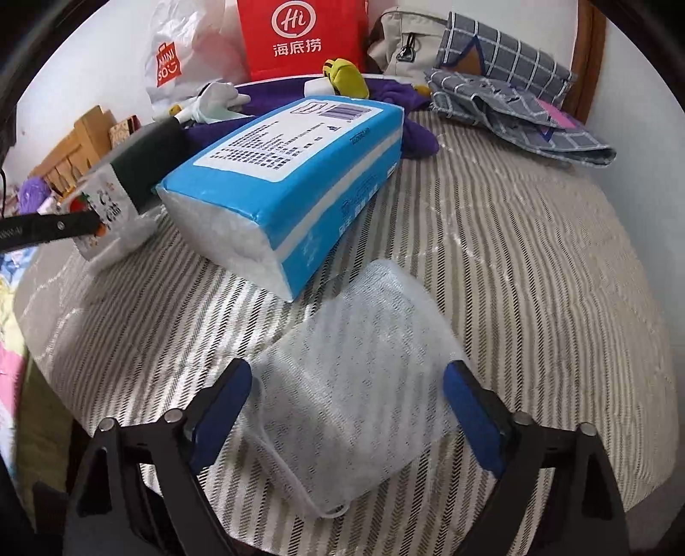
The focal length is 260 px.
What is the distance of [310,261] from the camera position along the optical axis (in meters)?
0.13

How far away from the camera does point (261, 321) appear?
13.2 centimetres

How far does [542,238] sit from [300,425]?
0.694ft

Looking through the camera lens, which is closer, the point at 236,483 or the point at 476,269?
the point at 236,483

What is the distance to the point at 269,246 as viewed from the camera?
9.8 cm

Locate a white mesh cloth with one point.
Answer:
(351, 385)

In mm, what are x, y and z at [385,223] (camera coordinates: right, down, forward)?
(25, -45, 170)

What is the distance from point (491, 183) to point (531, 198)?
1.72 inches

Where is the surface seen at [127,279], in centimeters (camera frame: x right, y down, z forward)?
(-17.1, -0.9, 15.1)

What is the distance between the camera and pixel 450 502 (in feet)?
0.27

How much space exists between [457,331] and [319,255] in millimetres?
83

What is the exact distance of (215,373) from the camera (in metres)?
0.12

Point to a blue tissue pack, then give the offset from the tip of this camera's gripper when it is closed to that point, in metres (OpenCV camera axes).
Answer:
(300, 171), offset (-0.021, -0.087, -0.026)

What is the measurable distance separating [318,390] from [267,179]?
95 mm

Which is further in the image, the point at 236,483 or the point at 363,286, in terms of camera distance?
the point at 363,286

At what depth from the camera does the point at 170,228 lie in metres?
0.18

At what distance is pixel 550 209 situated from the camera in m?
0.19

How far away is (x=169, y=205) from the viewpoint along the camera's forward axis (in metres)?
0.12

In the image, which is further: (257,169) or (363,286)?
(363,286)
